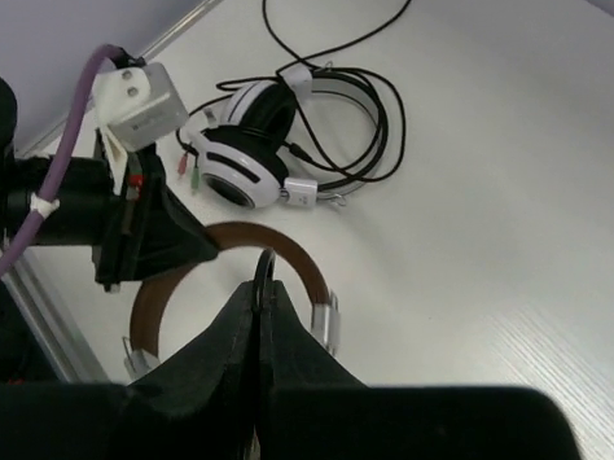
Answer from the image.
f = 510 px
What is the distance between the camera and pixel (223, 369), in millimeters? Its depth is about 81 millimeters.
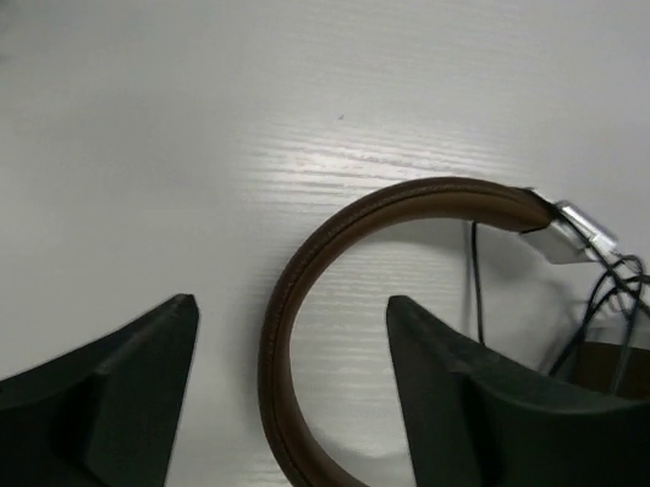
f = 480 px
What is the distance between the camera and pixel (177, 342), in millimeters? Its depth is about 129 millimeters.
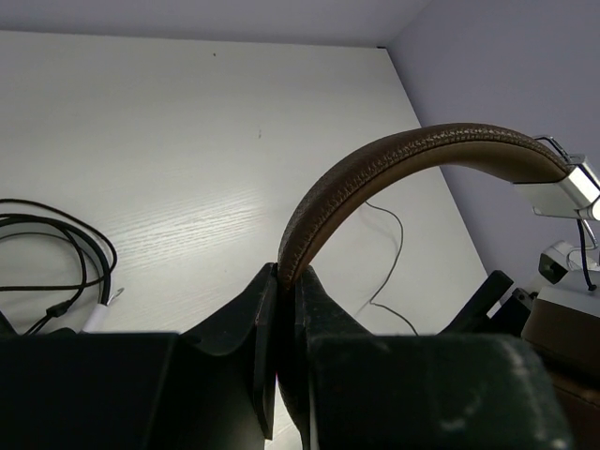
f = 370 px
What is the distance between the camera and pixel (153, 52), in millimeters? Its depth is about 579 millimeters.
